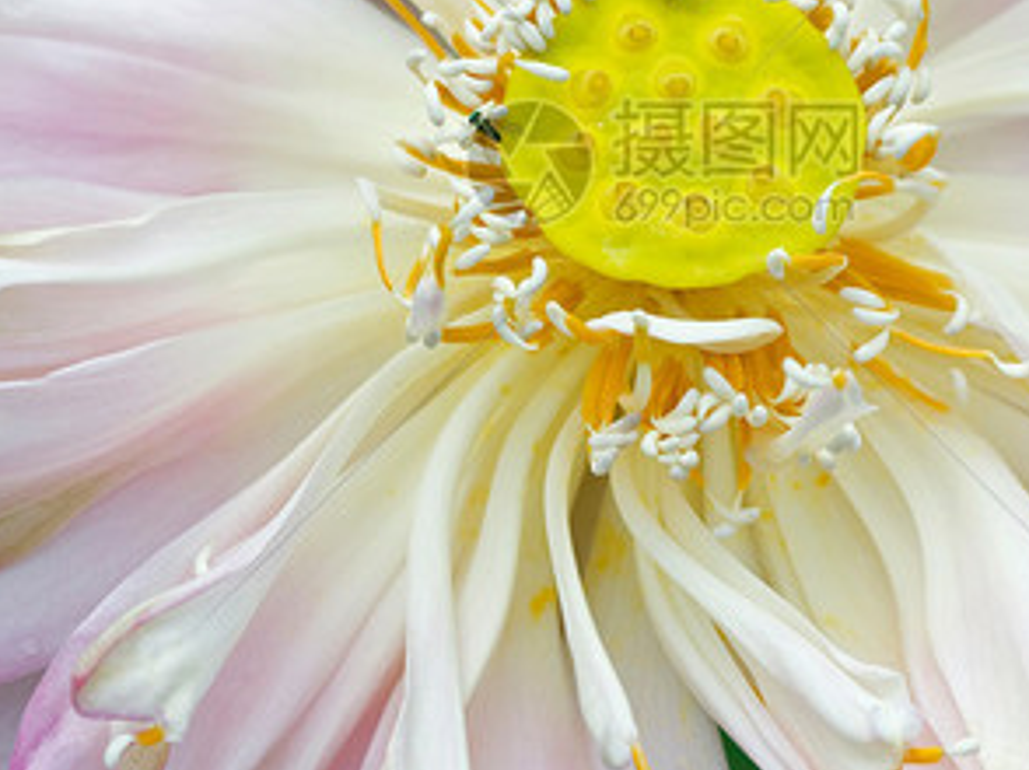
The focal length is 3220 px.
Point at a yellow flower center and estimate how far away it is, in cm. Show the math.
Location: (684, 134)
Edge pixels: (502, 141), (862, 124)
Apparent size = sqrt((862 - 502)^2 + (141 - 124)^2) = 360 px
Real size: about 3.0 cm
Distance from the camera = focal length * real size / apparent size = 3220 * 3.0 / 360 = 26.8 cm
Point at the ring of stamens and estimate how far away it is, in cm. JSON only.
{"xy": [684, 278], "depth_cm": 26.6}
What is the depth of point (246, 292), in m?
0.264
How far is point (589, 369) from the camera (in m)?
0.271
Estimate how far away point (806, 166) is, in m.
0.269
